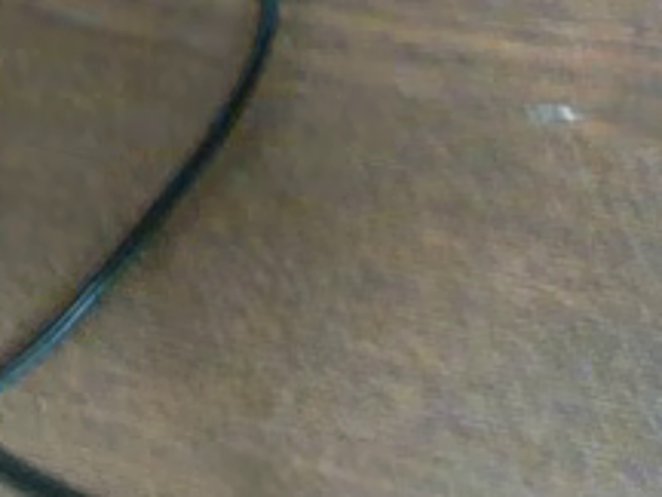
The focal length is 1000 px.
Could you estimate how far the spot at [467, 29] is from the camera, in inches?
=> about 7.2 in
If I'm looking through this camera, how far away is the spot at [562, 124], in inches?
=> about 7.1 in
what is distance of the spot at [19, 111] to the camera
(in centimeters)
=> about 17.8 cm
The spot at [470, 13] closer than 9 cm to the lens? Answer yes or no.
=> no
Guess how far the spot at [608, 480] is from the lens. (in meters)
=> about 0.174 m
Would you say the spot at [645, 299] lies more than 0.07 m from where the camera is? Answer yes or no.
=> yes
